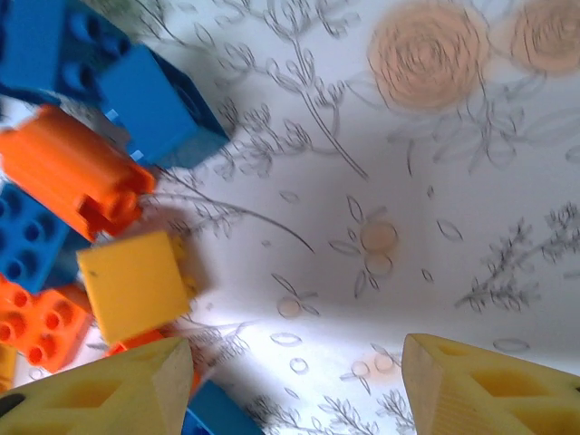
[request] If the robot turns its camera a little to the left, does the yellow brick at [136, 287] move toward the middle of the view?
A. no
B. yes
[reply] B
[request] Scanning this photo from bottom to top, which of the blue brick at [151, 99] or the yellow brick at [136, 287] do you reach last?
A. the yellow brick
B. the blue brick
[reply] B
